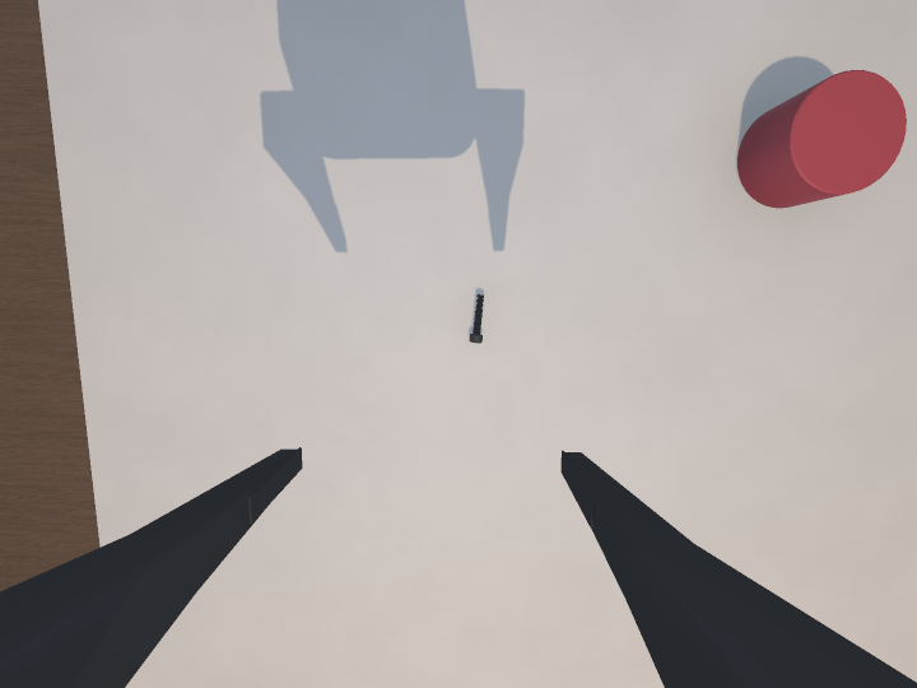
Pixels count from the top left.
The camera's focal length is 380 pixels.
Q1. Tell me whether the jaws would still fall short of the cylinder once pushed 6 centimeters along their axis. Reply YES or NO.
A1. YES

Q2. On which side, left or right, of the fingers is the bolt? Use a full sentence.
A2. Relative to the end effector, the bolt falls on the right.

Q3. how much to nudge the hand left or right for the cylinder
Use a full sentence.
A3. Taken left-right from the claw, the cylinder is located 18.0 centimeters to the right.

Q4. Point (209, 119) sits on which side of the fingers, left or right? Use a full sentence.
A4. In the photo, point (209, 119) is found to the left of the gripper.

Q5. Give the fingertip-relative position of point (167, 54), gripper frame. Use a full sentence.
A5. The TCP reaches point (167, 54) after a tool-frame translation of 15.0 centimeters to the left, 17.7 centimeters up and 11.2 centimeters forward.

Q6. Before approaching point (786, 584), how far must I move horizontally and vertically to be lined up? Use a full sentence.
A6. Pointing the fingers straight at point (786, 584) calls for a shift of 22.7 centimeters to the right and 14.5 centimeters down.

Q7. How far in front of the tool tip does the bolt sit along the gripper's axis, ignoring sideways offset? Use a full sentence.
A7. The gripper's remaining advance to be level with the bolt is 11.3 centimeters.

